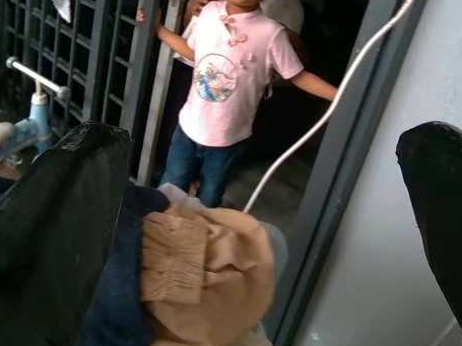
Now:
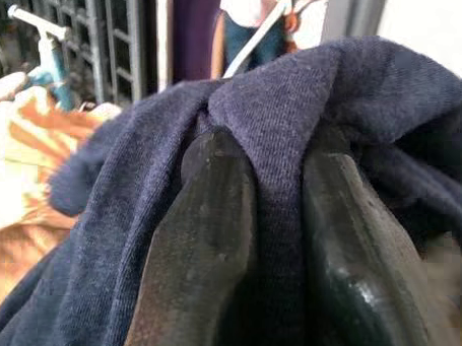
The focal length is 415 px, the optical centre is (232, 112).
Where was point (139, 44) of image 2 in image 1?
[135, 111]
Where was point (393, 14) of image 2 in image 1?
[384, 128]
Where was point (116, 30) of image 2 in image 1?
[111, 95]
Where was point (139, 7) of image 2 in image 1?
[142, 78]
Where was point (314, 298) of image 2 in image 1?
on the gripper
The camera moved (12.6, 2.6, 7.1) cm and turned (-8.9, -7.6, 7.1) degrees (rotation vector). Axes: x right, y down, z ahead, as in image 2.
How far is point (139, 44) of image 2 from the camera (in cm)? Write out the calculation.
Match in image 1: (135, 111)
Lens distortion: small
With the camera's turn undone = (135, 111) rotated by (8.9, 7.6, -7.1) degrees = (188, 55)
Parallax in x = 188 - 139 = 49 px
Pixels from centre = 188 - 232 = -44 px
Depth = (focal length * move right - pixels from centre * move ahead) / parallax = (415 * 12.6 - (-44) * 7.1) / 49 = (5229 - (-312.4)) / 49 = 5541.4 / 49 = 113.1 cm
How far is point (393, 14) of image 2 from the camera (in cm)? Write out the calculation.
Match in image 1: (384, 128)
Lens distortion: small
With the camera's turn undone = (384, 128) rotated by (8.9, 7.6, -7.1) degrees = (449, 38)
Parallax in x = 449 - 393 = 56 px
Pixels from centre = 449 - 232 = 217 px
Depth = (focal length * move right - pixels from centre * move ahead) / parallax = (415 * 12.6 - 217 * 7.1) / 56 = (5229 - 1540.7) / 56 = 3688.3 / 56 = 65.9 cm
